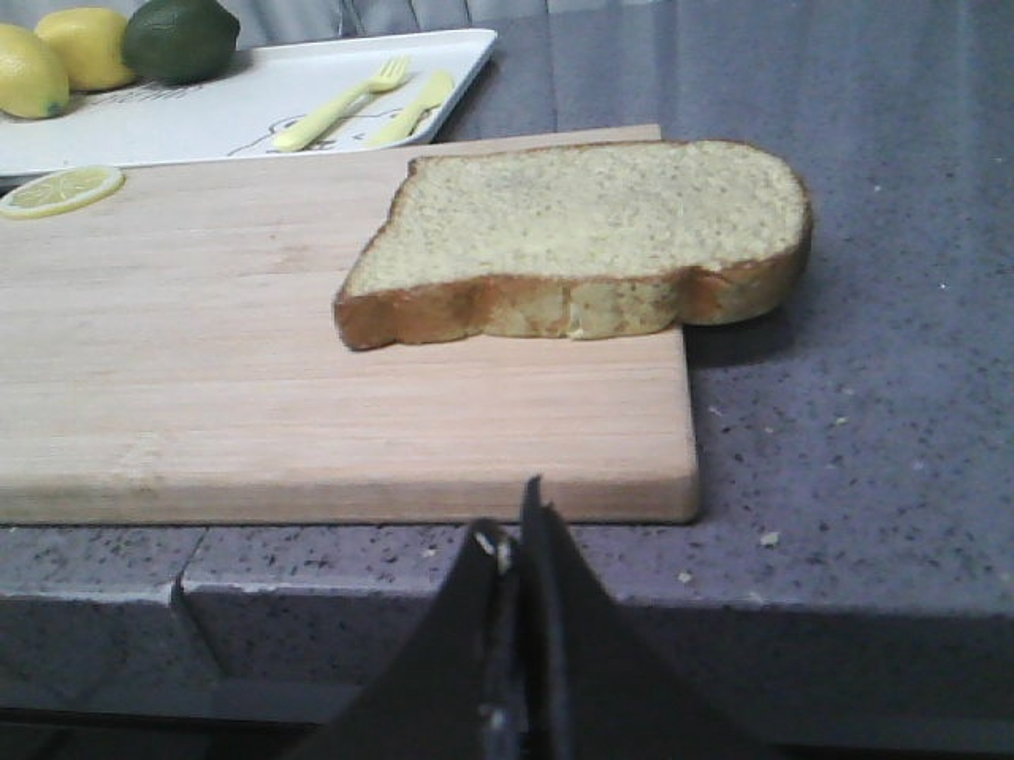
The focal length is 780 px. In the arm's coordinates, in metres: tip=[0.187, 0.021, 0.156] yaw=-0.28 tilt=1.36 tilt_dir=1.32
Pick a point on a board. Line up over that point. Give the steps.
Board: at (238, 364)
Where the gripper would land: below the image
Offset right in the image ≈ -0.089 m
Offset up in the image ≈ 0.123 m
Image right, in the arm's axes = (cos(yaw), sin(yaw)) = (cos(-0.28), sin(-0.28)) = (0.961, -0.276)
Image up, in the arm's axes = (-sin(yaw), cos(yaw)) = (0.276, 0.961)
Move = offset right · image right + offset up · image up = -0.089 · (0.961, -0.276) + 0.123 · (0.276, 0.961) = (-0.052, 0.143) m
Target = tip + move = (0.187, 0.021) + (-0.052, 0.143) = (0.135, 0.164) m
Distance to move = √((-0.052)² + 0.143²) = 0.152 m
Lined up to begin with (within 0.02 m)? 0.152 ≥ 0.02, so no
